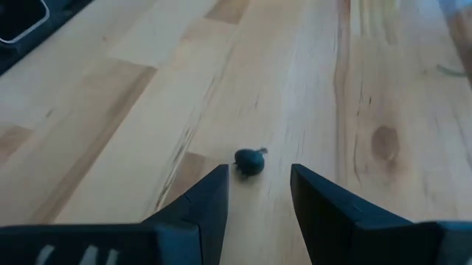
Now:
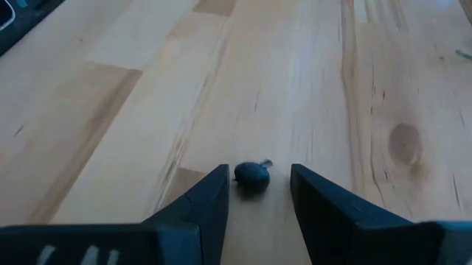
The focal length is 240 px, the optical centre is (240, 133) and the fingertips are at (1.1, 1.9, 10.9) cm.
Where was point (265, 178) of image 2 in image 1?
[260, 162]
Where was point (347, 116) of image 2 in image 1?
[336, 117]
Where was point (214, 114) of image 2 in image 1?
[219, 109]
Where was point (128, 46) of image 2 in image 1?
[145, 46]
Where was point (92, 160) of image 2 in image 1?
[105, 152]
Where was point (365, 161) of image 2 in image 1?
[349, 156]
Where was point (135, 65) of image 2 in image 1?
[151, 63]
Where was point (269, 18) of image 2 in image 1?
[273, 28]
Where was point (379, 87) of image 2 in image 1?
[366, 94]
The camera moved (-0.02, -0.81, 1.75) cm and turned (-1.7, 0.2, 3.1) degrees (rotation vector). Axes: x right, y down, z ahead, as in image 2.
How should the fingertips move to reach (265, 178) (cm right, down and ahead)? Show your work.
Match in image 1: (260, 162)
Lens distortion: small
Corrected for the turn = (260, 162) rotated by (1.7, -0.2, -3.1) degrees = (260, 154)
Disparity in y = 154 − 178 = -24 px
Pixels from centre = 154 − 133 = 21 px
Depth = (focal length × move down − pixels from centre × move ahead) ÷ disparity = (240 × (-0.81) − 21 × 1.75) ÷ (-24) = (-194.4 − 36.75) ÷ (-24) = -231.15 ÷ (-24) = 9.6 cm
Right of the camera = (x − centre x) × depth ÷ focal length = (265 − 240) × 9.6 ÷ 240 = 1.0 cm
Down from the camera = (y − centre y) × depth ÷ focal length = (178 − 133) × 9.6 ÷ 240 = 1.8 cm
Offset = (right, down, depth) − fingertips = (1.0, 1.8, 9.6) − (1.1, 1.9, 10.9) = (-0.1, -0.1, -1.3) cm
Between the fingers? yes
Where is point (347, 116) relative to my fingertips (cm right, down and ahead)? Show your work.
Match in image 1: (336, 117)
Lens distortion: small
Corrected for the turn = (336, 117) rotated by (1.7, -0.2, -3.1) degrees = (334, 105)
Disparity in x = 334 − 347 = -13 px
Pixels from centre = 334 − 240 = 94 px
Depth = (focal length × move right − pixels from centre × move ahead) ÷ disparity = (240 × (-0.02) − 94 × 1.75) ÷ (-13) = (-4.8 − 164.5) ÷ (-13) = -169.3 ÷ (-13) = 13.0 cm
Right of the camera = (x − centre x) × depth ÷ focal length = (347 − 240) × 13.0 ÷ 240 = 5.8 cm
Down from the camera = (y − centre y) × depth ÷ focal length = (116 − 133) × 13.0 ÷ 240 = -0.9 cm
Offset = (right, down, depth) − fingertips = (5.8, -0.9, 13.0) − (1.1, 1.9, 10.9) = (4.7, -2.8, 2.1) cm
Between the fingers? no
